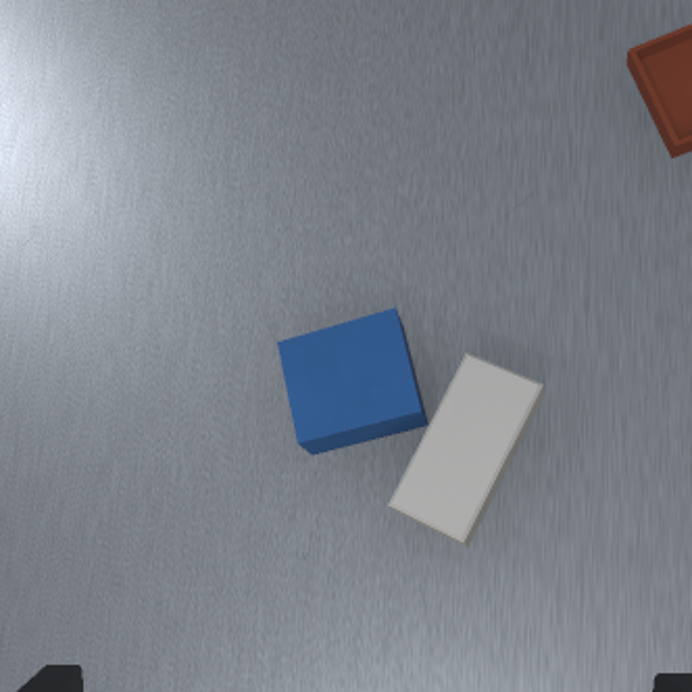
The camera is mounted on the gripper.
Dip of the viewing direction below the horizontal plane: 67 deg
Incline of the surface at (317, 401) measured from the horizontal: 0 deg
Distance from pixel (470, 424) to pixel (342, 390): 0.058 m
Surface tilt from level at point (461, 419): 0 deg
